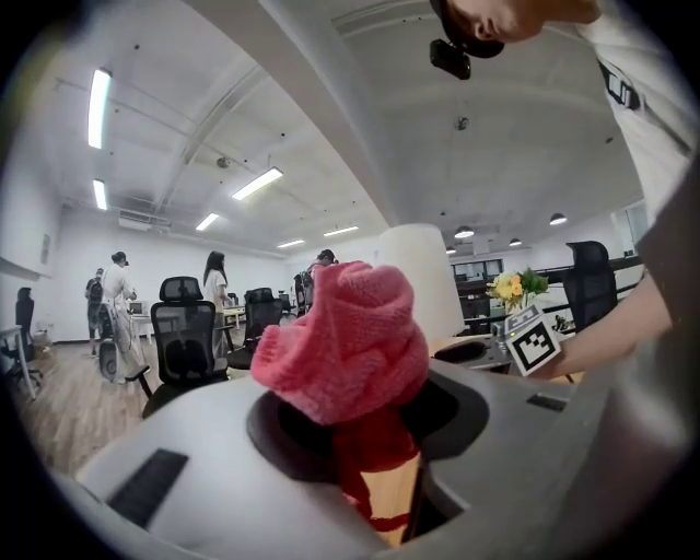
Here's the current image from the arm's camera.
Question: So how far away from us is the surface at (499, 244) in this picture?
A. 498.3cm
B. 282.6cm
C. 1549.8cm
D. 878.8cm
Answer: A

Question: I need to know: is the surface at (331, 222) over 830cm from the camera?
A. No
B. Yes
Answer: A

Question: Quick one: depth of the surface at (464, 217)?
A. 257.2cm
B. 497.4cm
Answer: B

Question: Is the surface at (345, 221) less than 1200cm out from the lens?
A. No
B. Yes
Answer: B

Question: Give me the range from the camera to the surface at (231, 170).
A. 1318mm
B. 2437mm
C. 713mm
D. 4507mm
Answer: B

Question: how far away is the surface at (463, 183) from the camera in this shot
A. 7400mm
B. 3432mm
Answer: B

